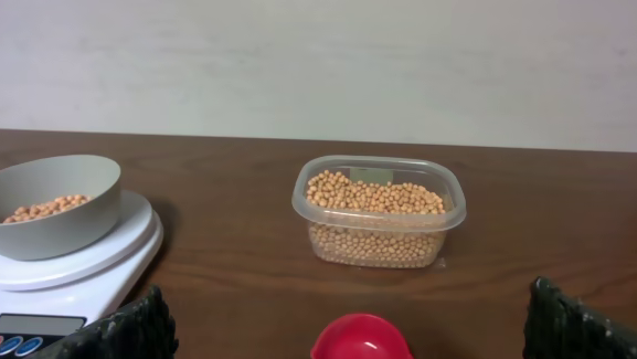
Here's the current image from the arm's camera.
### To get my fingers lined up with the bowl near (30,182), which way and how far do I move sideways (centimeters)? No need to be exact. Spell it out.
left by thirty centimetres

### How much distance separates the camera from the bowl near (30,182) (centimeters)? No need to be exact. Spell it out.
thirty-four centimetres

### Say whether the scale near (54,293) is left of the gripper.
yep

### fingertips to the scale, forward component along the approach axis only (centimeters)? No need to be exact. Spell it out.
fifteen centimetres

